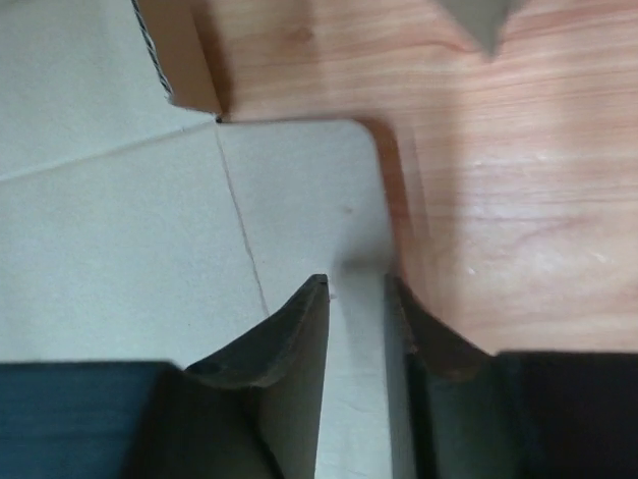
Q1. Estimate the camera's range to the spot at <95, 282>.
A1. 20.2 centimeters

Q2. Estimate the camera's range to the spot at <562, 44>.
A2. 13.3 centimeters

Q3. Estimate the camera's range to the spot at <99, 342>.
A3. 20.7 centimeters

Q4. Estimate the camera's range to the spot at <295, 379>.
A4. 8.3 centimeters

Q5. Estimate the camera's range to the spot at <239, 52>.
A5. 16.4 centimeters

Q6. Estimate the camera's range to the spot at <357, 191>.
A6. 16.1 centimeters

